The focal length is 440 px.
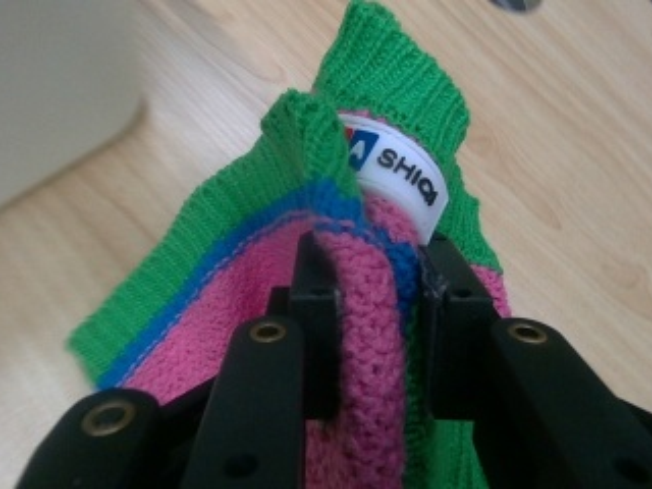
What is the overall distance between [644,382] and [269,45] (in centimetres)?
24.4

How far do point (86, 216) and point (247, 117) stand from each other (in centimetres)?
8.1

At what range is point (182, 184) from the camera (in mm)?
188

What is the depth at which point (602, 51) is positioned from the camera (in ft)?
0.886

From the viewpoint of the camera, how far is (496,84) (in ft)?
0.798

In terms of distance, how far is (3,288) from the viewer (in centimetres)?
16.2

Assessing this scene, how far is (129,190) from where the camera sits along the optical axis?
7.16 inches

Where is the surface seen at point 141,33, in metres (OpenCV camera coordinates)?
(-0.085, -0.098, 0.204)

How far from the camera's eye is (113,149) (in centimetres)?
18.5

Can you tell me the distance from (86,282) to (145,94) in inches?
3.38

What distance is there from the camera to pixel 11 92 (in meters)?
0.135

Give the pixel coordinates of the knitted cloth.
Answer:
(367, 318)

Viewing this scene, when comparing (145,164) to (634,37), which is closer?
(145,164)

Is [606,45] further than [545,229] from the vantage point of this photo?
Yes

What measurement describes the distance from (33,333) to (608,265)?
0.851ft

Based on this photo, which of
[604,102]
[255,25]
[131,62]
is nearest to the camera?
[131,62]

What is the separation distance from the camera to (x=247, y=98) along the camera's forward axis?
0.677 ft

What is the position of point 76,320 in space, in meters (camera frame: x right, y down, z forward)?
(-0.093, 0.028, 0.164)
